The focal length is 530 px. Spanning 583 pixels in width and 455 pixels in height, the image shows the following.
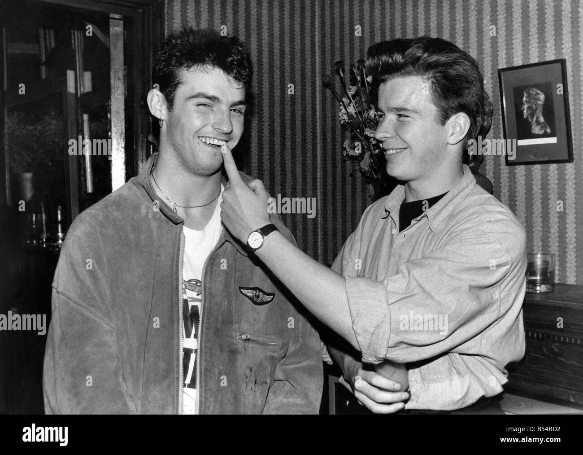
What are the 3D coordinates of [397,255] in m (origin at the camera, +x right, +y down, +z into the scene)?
(0.32, 0.09, 1.62)

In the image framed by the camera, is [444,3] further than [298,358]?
Yes

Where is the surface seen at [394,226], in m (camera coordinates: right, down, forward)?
(0.33, 0.00, 1.71)

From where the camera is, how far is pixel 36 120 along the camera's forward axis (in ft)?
10.2

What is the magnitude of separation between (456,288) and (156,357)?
2.66 feet

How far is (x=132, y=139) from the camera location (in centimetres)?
266

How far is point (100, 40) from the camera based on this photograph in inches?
121

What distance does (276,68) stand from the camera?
318 cm

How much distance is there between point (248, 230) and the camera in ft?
4.70

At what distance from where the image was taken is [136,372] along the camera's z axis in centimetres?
142

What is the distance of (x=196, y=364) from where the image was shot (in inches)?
58.6

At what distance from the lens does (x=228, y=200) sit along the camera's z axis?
4.95 ft

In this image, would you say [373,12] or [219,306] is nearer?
[219,306]

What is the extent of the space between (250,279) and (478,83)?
0.94 meters

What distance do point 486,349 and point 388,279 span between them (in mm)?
348

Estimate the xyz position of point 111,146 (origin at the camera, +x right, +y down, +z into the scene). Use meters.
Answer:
(-0.94, -0.42, 2.76)

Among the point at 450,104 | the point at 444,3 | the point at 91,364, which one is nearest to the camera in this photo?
the point at 91,364

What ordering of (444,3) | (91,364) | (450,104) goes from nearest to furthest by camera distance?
1. (91,364)
2. (450,104)
3. (444,3)

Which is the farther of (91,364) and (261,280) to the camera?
(261,280)

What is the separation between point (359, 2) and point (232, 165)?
2006mm

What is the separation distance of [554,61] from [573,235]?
2.40ft

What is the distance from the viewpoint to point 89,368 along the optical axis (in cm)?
135

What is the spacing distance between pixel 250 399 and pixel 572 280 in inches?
59.5
